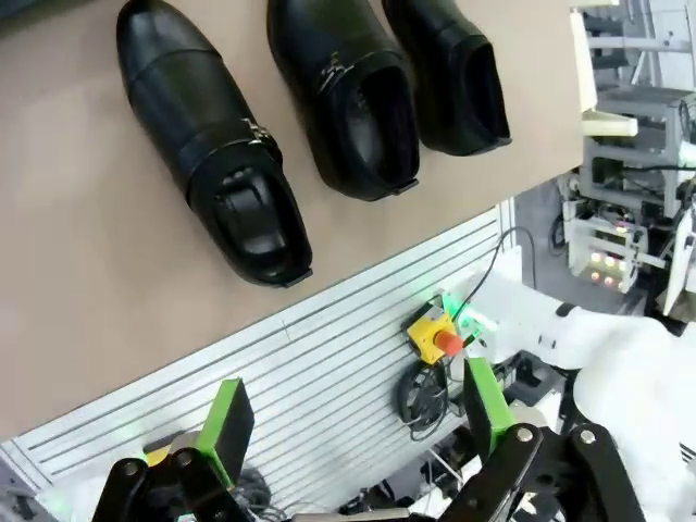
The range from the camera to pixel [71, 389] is 31.3 centimeters.
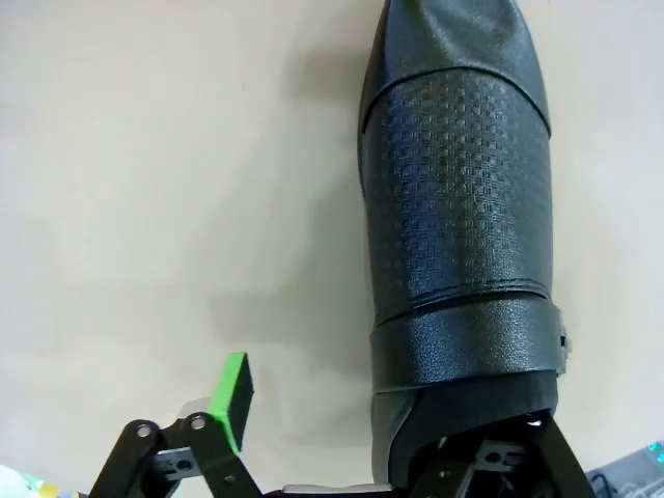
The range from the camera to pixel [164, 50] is 13.8 centimeters.
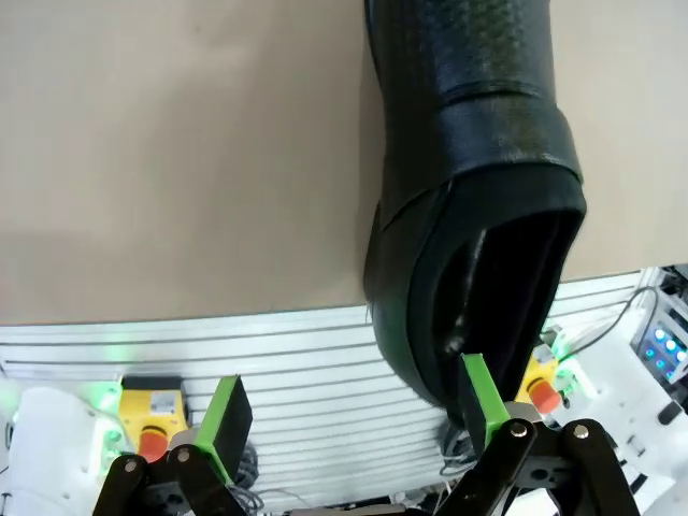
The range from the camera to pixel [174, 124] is 15.7 centimeters.
